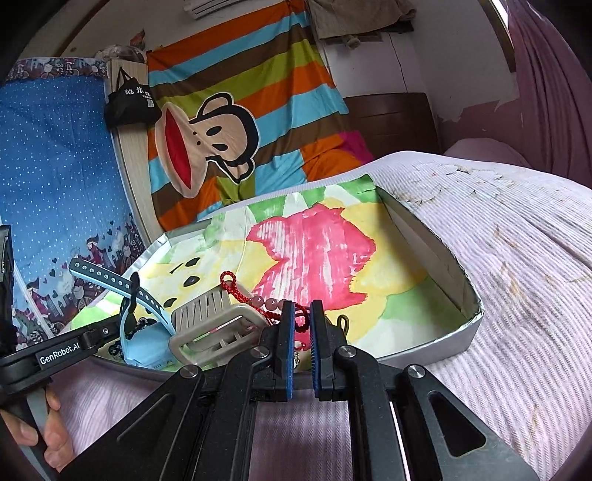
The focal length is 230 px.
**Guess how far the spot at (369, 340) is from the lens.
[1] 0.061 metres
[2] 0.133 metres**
2

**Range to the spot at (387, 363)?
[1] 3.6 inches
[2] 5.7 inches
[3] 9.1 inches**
1

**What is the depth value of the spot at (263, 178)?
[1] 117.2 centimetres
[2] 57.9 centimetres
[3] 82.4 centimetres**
1

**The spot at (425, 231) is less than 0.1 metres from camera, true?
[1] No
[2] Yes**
1

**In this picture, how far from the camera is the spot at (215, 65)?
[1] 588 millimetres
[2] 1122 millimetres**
2

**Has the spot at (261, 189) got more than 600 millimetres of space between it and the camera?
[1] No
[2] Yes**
2

